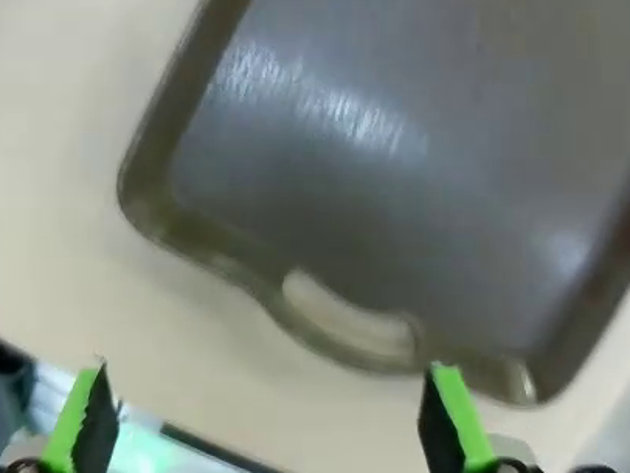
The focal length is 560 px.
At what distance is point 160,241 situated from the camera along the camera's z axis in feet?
0.899

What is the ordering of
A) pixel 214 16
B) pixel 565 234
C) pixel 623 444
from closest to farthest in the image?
pixel 214 16
pixel 565 234
pixel 623 444

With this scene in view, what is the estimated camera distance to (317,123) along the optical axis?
0.288 m

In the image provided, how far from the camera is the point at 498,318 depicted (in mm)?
327

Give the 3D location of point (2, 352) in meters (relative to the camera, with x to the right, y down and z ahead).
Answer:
(-0.276, 0.107, 0.441)

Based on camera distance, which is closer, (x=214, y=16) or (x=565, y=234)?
(x=214, y=16)

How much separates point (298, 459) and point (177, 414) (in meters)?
0.084

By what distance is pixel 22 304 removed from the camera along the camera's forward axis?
0.308 m

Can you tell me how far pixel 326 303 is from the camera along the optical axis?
0.315 metres

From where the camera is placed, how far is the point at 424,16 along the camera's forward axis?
0.277 meters

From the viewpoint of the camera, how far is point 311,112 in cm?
28.7

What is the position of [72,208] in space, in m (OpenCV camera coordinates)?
(-0.136, -0.015, 0.296)

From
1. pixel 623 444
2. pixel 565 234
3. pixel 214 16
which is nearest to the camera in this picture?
pixel 214 16

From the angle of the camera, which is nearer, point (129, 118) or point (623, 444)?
point (129, 118)

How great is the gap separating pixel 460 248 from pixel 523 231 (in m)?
0.040

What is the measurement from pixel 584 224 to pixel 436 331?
0.110 meters

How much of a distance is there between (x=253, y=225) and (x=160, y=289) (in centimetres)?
6.6

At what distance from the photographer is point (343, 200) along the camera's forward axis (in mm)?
300

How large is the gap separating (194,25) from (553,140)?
0.204 meters

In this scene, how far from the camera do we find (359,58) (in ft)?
0.921

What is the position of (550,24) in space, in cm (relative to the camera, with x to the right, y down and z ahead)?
(13.4, -11.7, 28.2)

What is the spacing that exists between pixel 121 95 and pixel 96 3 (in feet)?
0.173

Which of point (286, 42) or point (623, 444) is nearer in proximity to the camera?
point (286, 42)
